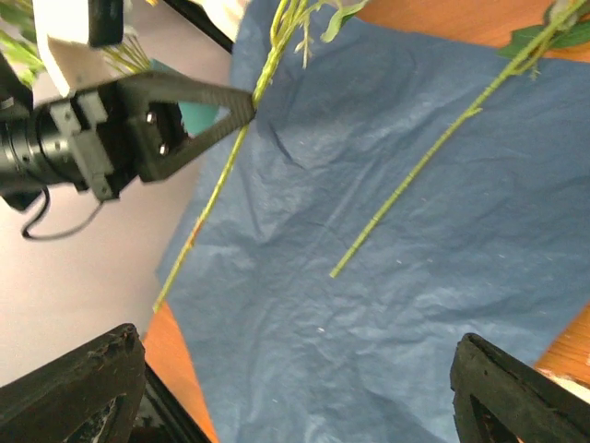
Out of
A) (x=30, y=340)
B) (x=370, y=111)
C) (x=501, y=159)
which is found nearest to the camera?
(x=501, y=159)

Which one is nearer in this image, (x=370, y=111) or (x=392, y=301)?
(x=392, y=301)

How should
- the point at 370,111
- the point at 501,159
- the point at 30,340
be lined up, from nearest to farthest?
the point at 501,159
the point at 370,111
the point at 30,340

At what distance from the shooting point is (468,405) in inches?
3.29

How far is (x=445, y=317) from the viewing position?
0.971ft

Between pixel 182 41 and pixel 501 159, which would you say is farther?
pixel 182 41

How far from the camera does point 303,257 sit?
0.465 meters

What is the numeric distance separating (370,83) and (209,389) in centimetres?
45.9

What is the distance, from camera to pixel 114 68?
0.603 metres

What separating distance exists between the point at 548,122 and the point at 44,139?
15.16 inches

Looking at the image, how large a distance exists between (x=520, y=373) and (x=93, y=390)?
8.4 cm

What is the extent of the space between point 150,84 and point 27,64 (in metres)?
0.510

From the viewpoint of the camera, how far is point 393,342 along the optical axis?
328mm

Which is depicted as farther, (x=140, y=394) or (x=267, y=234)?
(x=267, y=234)

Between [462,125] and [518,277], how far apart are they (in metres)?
0.173

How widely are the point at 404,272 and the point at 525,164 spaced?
14.0cm

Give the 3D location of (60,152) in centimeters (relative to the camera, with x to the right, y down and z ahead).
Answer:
(-14.8, -4.2, 22.6)

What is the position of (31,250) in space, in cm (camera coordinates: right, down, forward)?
(-48.3, 5.7, 65.5)

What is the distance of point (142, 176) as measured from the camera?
0.760ft

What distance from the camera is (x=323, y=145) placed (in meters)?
0.490

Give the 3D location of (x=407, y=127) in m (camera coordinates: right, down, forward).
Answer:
(0.131, -0.107, 0.418)

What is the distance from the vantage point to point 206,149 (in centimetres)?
23.2

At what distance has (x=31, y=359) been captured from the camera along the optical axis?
0.669 metres
